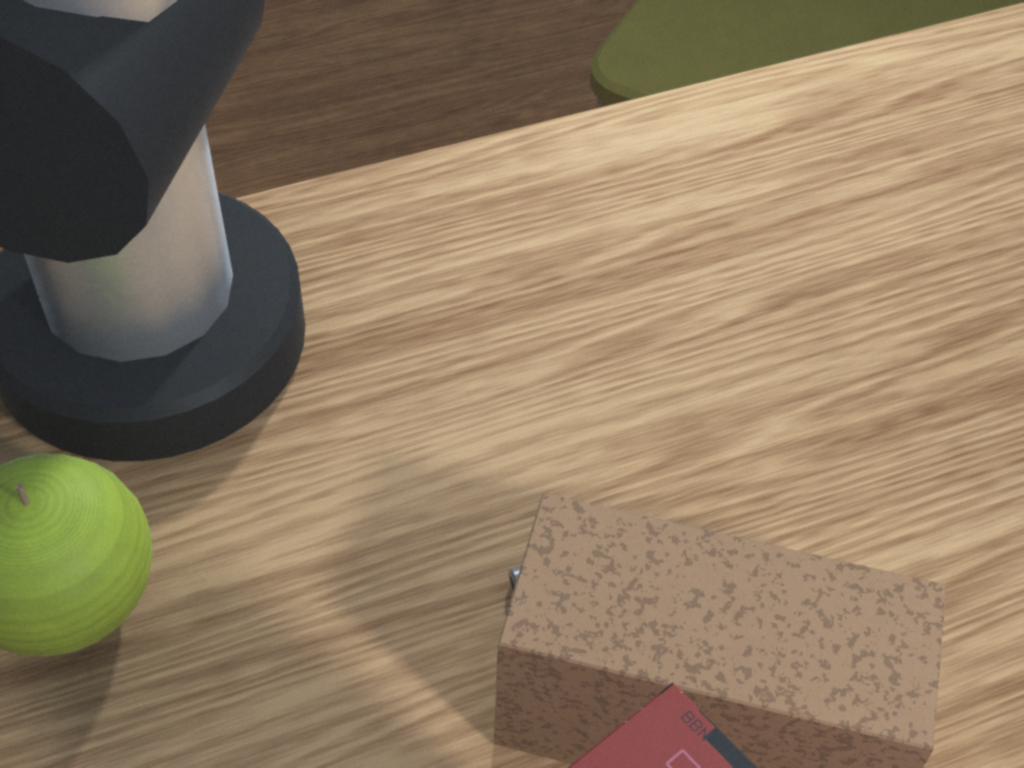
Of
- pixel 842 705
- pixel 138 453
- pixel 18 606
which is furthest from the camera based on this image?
pixel 138 453

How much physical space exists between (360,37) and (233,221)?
1499 mm

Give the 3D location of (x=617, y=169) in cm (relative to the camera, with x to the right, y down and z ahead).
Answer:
(5.3, -10.7, 72.4)

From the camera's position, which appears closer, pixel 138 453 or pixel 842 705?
pixel 842 705

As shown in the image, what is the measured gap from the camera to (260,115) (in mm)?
1972

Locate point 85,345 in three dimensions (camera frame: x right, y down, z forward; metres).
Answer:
(-0.174, -0.016, 0.592)

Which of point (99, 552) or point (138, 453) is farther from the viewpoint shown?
point (138, 453)

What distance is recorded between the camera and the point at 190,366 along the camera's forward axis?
0.59m

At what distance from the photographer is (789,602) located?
0.48 meters

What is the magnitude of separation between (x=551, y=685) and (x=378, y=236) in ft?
0.92

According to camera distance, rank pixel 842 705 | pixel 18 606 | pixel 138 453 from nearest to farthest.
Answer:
pixel 842 705 → pixel 18 606 → pixel 138 453

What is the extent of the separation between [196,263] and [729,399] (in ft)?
0.77

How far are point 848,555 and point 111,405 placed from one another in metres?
0.30

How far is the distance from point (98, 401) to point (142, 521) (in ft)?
0.23

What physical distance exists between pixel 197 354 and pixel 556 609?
0.678 feet

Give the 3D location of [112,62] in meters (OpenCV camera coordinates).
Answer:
(-0.128, -0.103, 0.463)

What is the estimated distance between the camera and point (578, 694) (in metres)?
0.48

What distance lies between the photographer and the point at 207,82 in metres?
0.51

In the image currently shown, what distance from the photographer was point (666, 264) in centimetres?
68.5

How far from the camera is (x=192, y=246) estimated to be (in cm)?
56.9

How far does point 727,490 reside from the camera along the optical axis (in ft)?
1.99

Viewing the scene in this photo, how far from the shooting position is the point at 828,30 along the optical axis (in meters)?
1.39
